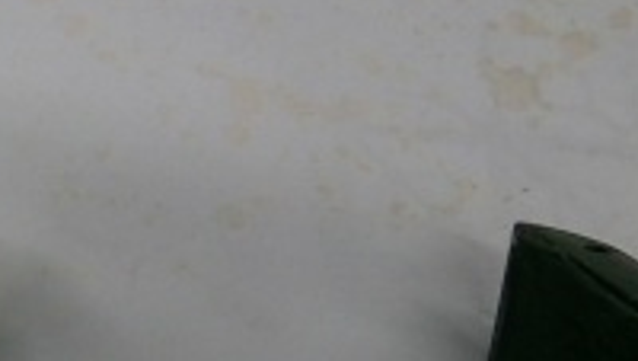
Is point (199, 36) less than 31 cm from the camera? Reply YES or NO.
YES
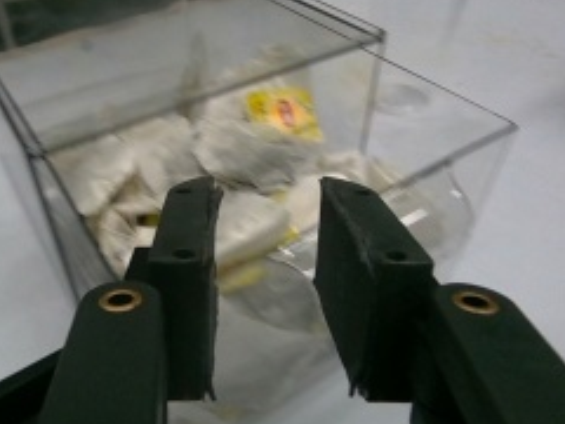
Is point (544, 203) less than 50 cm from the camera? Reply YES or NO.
YES
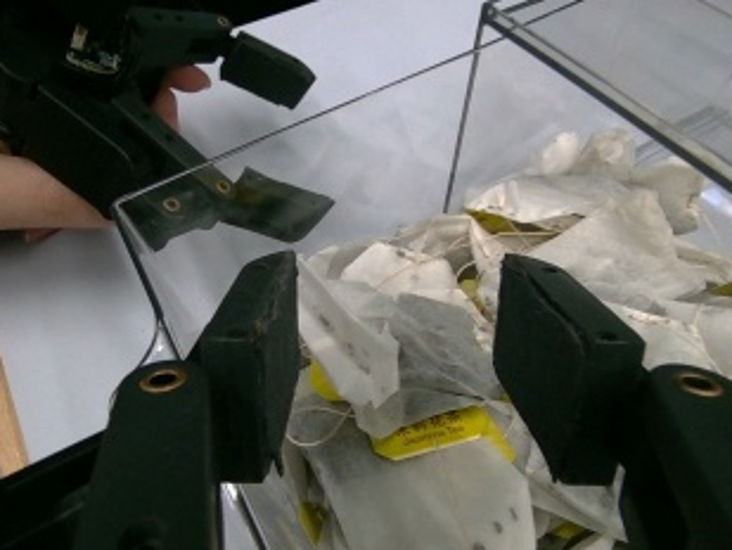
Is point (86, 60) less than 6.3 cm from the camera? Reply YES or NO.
NO
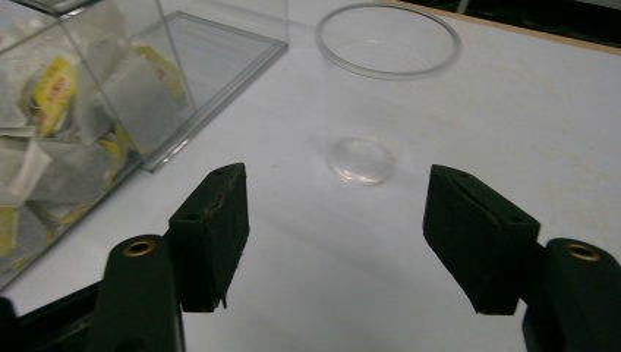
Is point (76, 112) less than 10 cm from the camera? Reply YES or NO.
NO
